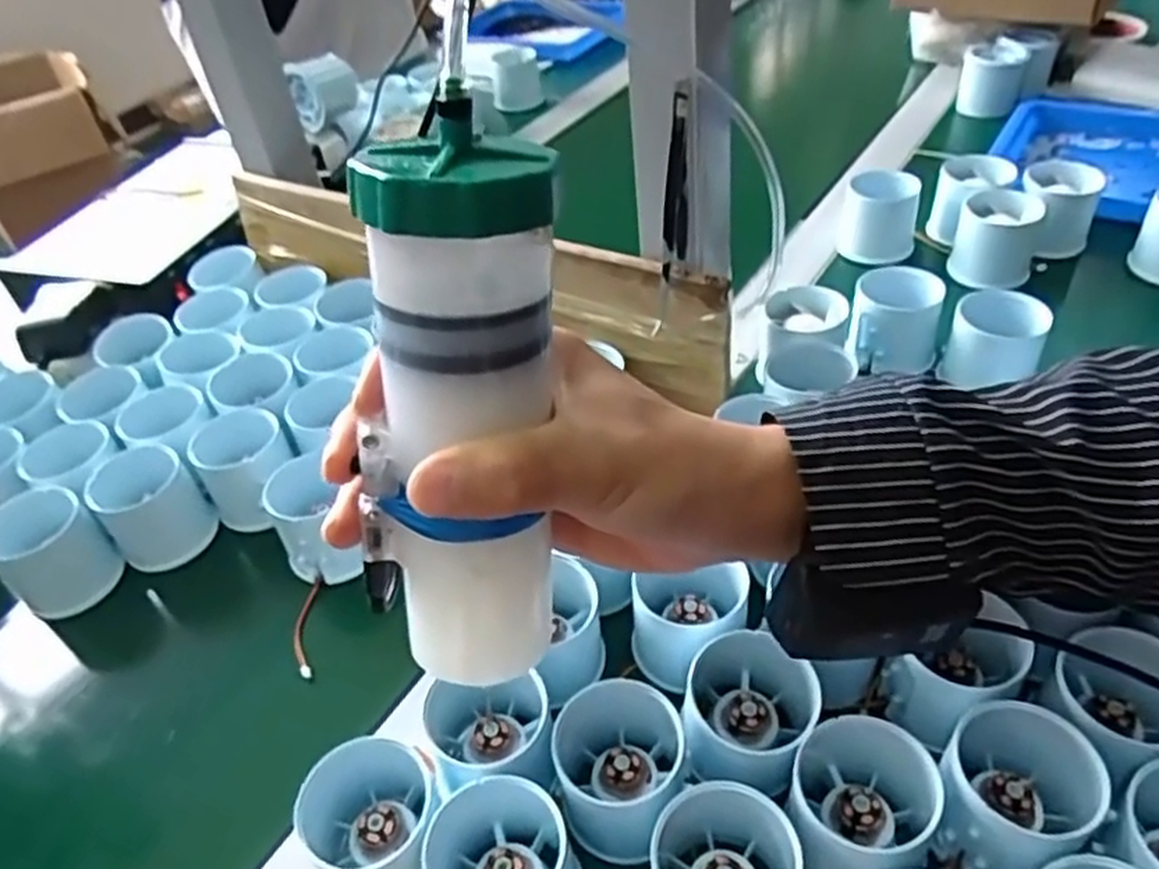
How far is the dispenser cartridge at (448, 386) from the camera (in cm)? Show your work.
Opposite edges: (452, 101), (448, 683)
Actual size: about 18.6 cm
Size in pixels = sqrt((452 - 448)^2 + (683 - 101)^2) = 582 px
Focal length: about 850 px
Depth = focal length * actual size / size in pixels = 850 * 18.6 / 582 = 27.2 cm
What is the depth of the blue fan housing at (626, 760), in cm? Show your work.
Opposite edges: (618, 678), (618, 865)
Actual size: about 7.6 cm
Size in pixels = 865 - 678 = 187 px
Depth = focal length * actual size / size in pixels = 850 * 7.6 / 187 = 34.5 cm
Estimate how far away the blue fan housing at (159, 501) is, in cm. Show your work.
Opposite edges: (113, 455), (189, 561)
Actual size: about 7.5 cm
Size in pixels = sqrt((189 - 113)^2 + (561 - 455)^2) = 130 px
Depth = focal length * actual size / size in pixels = 850 * 7.5 / 130 = 49.0 cm
